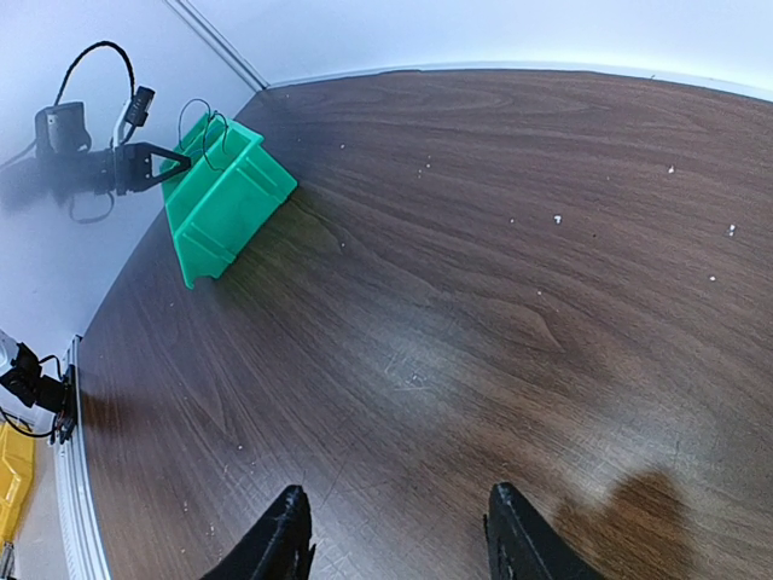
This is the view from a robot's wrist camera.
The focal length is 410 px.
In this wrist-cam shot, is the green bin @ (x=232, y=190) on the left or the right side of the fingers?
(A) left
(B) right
A
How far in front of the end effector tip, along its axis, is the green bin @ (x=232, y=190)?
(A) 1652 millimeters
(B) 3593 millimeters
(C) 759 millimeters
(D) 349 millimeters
D
